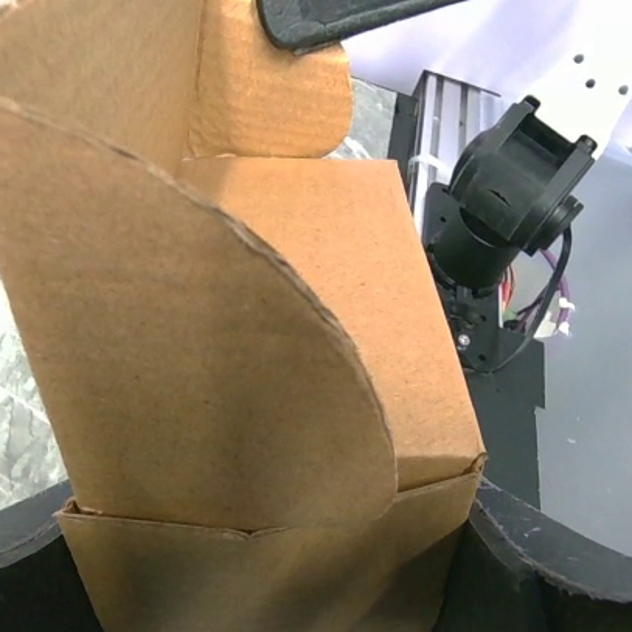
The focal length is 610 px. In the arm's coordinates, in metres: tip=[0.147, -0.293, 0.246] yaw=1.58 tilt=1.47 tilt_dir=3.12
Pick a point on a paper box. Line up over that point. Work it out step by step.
Paper box: at (229, 312)
Spot straight below the gripper: (293, 447)
Offset right in the image: about -0.023 m
Offset up in the image: about -0.028 m, ignoring height (the point only appears above the landing spot because of the viewpoint)
Image right, in the arm's axes = (cos(yaw), sin(yaw)) = (cos(1.58), sin(1.58)) = (-0.009, 1.000)
Image up, in the arm's axes = (-sin(yaw), cos(yaw)) = (-1.000, -0.009)
Move = offset right * image right + offset up * image up = -0.023 * (-0.009, 1.000) + (-0.028) * (-1.000, -0.009) = (0.028, -0.023) m
Goal = tip + move = (0.147, -0.293) + (0.028, -0.023) = (0.175, -0.316) m
Length of the move = sqrt(0.028^2 + (-0.023)^2) = 0.036 m
Lined up before the move (within 0.02 m)? 0.036 >= 0.02, so no
